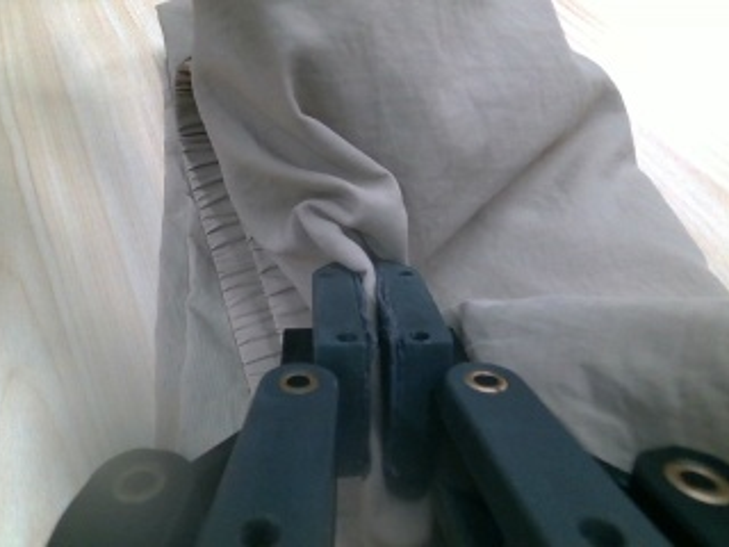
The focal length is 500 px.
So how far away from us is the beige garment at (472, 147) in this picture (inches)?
5.4
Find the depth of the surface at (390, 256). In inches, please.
4.7
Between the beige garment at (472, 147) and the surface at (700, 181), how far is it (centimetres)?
8.9
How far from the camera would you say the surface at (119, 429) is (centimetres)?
12.5
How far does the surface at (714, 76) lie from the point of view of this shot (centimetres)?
20.1
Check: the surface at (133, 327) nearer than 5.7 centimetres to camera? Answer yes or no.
No
